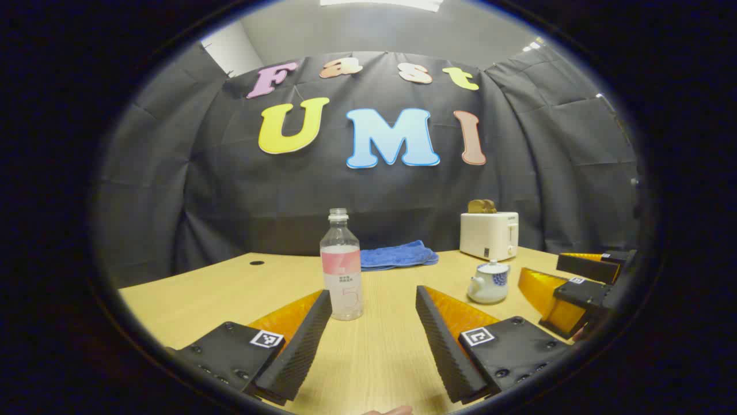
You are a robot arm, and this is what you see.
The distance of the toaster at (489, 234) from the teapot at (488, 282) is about 0.317m.
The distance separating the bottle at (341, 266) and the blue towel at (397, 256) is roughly 0.400m.
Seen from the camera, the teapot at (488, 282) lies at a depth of 0.265m.
